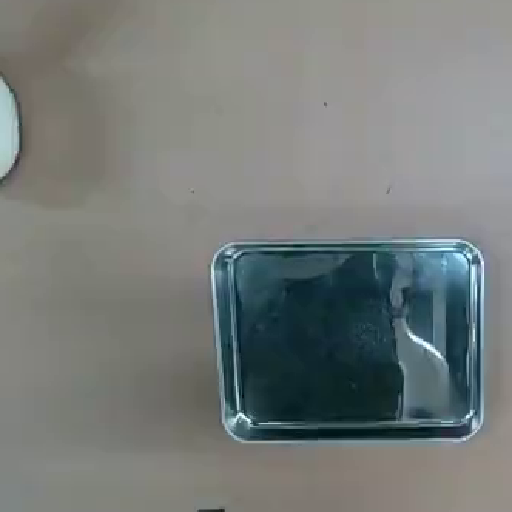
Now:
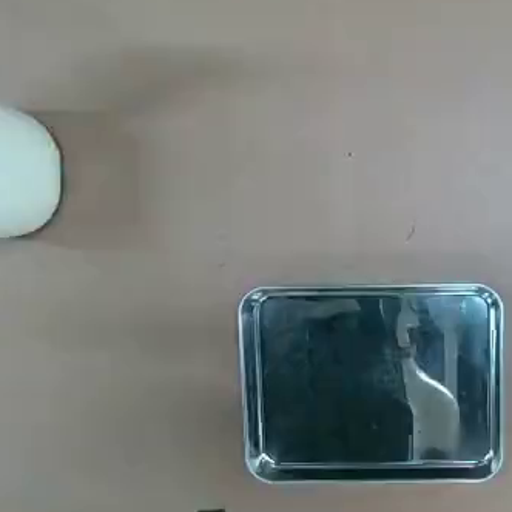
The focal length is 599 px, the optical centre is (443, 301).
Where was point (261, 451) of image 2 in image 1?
[238, 410]
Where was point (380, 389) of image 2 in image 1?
[359, 348]
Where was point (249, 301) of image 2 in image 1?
[222, 257]
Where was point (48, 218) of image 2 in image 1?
[7, 170]
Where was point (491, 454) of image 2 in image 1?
[471, 413]
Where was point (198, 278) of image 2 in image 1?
[168, 234]
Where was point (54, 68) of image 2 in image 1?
[4, 7]
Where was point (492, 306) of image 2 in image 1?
[473, 262]
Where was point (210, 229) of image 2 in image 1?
[180, 182]
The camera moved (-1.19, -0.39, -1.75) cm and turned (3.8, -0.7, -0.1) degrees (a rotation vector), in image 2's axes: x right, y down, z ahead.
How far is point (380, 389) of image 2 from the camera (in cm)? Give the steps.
In image 1: (359, 348)
Lens distortion: small
Corrected for the turn = (359, 348) rotated by (-3.8, 0.7, 0.1) degrees = (366, 388)
Disparity in x = 366 - 380 = -14 px
Pixels from centre = 366 - 443 = -77 px
Depth = (focal length * move right - pixels from centre * move ahead) / disparity = (599 * (-1.19) - (-77) * (-1.75)) / (-14) = (-712.81 - 134.75) / (-14) = -847.56 / (-14) = 60.5 cm
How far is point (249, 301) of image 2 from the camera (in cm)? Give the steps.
In image 1: (222, 257)
Lens distortion: small
Corrected for the turn = (222, 257) rotated by (-3.8, 0.7, 0.1) degrees = (231, 297)
Disparity in x = 231 - 249 = -18 px
Pixels from centre = 231 - 443 = -212 px
Depth = (focal length * move right - pixels from centre * move ahead) / disparity = (599 * (-1.19) - (-212) * (-1.75)) / (-18) = (-712.81 - 371) / (-18) = -1083.81 / (-18) = 60.2 cm
